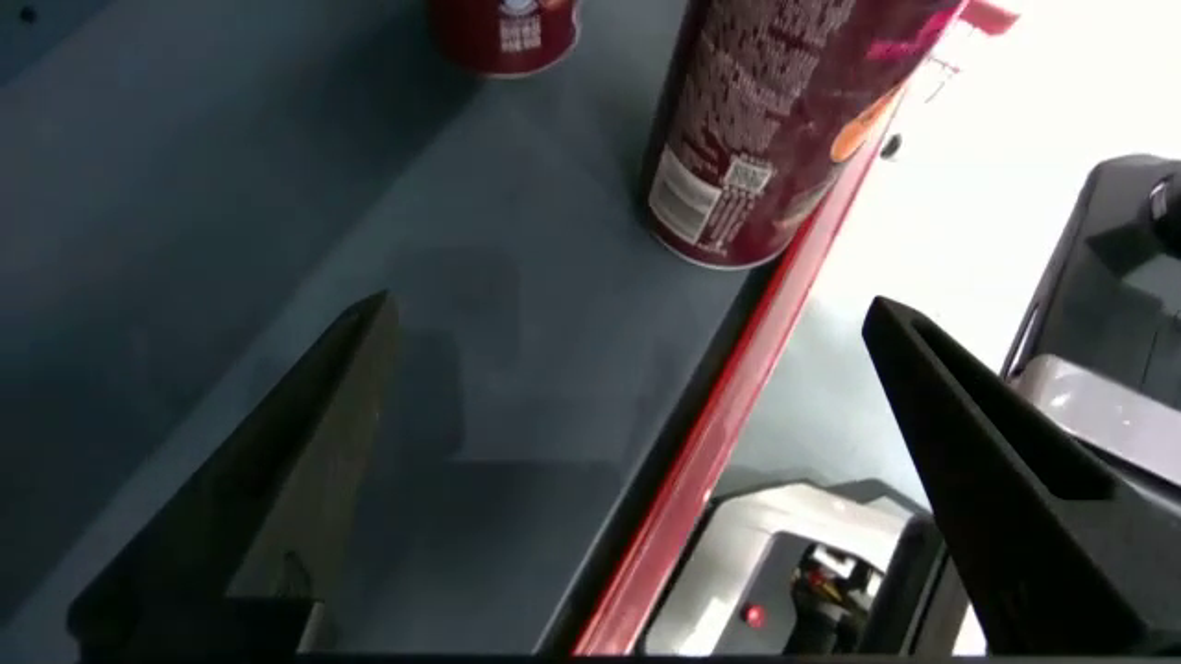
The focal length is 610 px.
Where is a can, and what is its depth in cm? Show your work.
Position in the image: (506, 37)
Edges: (434, 38), (576, 38)
Size in pixels = 576 - 434 = 142 px
Physical size ≈ 5.8 cm
Depth = focal length · physical size / size in pixels = 610 · 5.8 / 142 = 24.9 cm
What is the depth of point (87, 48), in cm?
23.4
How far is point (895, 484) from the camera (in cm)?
117.9
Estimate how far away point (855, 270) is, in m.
1.365
